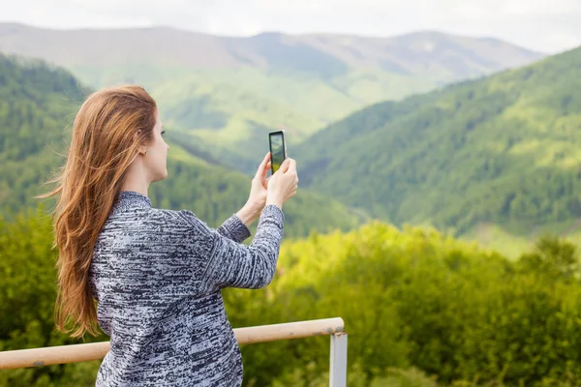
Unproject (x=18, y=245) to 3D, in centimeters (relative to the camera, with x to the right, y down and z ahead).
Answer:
(-518, 99, 1105)

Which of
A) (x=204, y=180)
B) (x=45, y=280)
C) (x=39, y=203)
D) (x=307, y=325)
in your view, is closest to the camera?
(x=307, y=325)

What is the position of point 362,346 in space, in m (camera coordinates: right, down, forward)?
(2.24, 4.77, 18.03)

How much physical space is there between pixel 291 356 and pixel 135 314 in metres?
15.7

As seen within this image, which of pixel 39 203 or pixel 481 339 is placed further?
pixel 481 339

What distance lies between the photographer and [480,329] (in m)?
22.6

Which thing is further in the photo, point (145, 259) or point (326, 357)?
point (326, 357)

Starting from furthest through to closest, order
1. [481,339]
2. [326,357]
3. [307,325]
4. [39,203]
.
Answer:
[481,339]
[326,357]
[39,203]
[307,325]

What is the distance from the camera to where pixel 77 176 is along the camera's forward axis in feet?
4.24

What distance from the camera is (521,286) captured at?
24.3 meters

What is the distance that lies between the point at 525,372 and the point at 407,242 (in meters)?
25.6

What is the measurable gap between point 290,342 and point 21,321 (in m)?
10.5

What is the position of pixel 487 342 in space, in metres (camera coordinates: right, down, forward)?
(7.46, 5.62, 21.94)

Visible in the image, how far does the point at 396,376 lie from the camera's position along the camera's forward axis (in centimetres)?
840

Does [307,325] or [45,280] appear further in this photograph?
[45,280]

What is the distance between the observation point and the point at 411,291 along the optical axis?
84.2 ft

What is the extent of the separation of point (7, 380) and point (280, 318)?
1347cm

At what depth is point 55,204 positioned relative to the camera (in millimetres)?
1413

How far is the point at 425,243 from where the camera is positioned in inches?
1764

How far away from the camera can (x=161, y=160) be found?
1.38m

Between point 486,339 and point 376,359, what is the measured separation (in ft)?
22.6

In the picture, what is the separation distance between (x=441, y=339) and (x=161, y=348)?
82.8 feet

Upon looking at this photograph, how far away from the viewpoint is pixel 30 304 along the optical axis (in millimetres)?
9398
